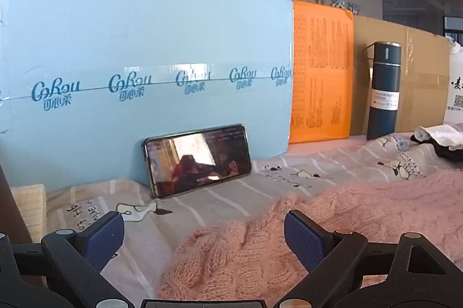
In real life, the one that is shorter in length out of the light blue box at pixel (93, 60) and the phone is the phone.
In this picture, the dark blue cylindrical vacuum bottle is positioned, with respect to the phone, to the right.
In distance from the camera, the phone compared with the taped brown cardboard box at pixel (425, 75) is closer.
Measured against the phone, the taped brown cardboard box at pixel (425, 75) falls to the right in the image.
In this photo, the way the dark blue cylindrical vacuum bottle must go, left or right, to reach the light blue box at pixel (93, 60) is left.
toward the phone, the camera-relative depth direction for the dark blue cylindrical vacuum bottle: closer
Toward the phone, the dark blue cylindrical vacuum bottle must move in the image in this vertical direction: down.
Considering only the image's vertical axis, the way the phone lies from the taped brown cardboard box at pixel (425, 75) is down.
